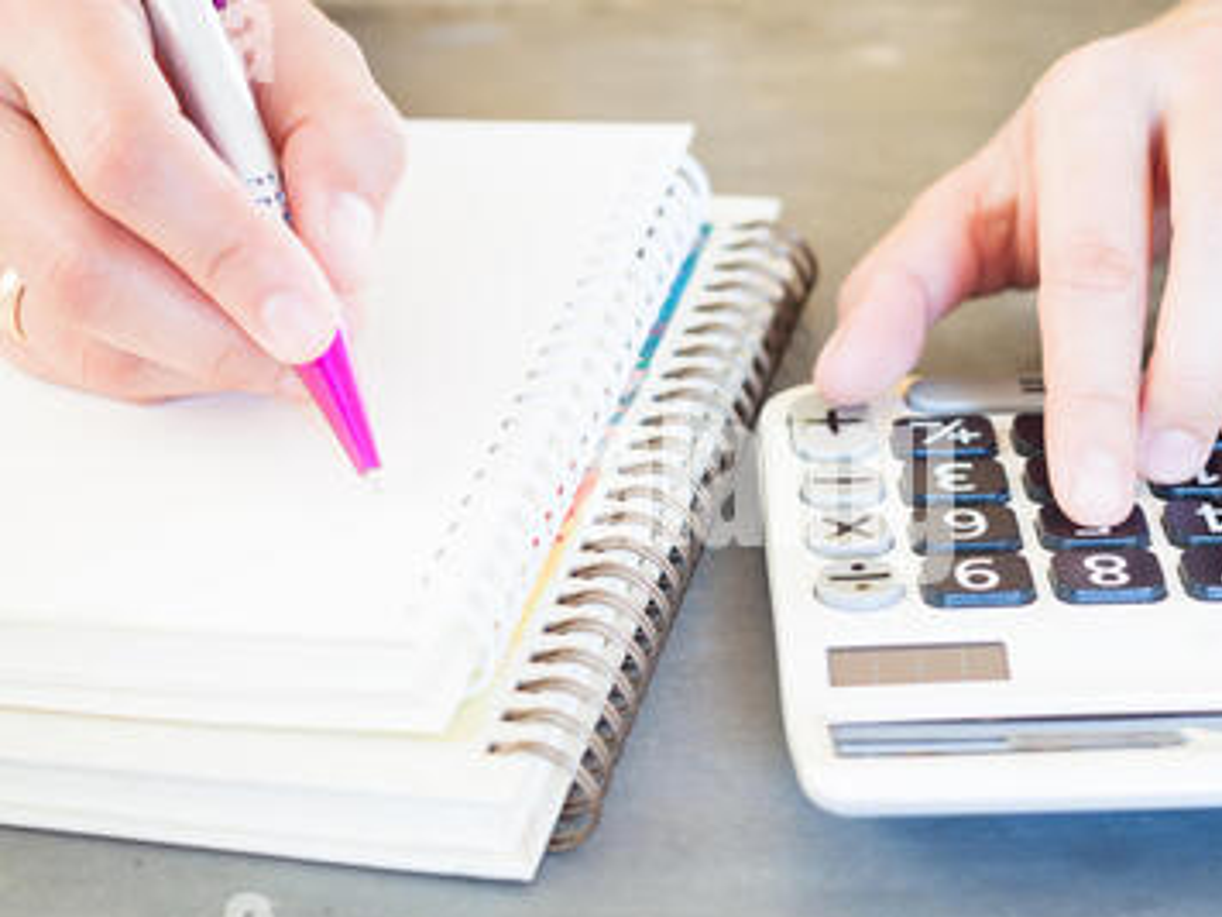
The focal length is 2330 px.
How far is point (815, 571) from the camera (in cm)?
35.8
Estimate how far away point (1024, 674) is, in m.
0.338
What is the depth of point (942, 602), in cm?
35.0
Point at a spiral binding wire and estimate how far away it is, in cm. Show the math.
Location: (653, 520)
Edges: (550, 843), (770, 224)
Size in the image = √((770 - 550)² + (843 - 224)²) = 657 px
Actual size ≈ 10.3 cm
Depth = focal length · actual size / size in the image = 2330 · 10.3 / 657 = 36.5 cm
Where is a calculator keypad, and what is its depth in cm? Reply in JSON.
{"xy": [1079, 561], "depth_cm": 35.6}
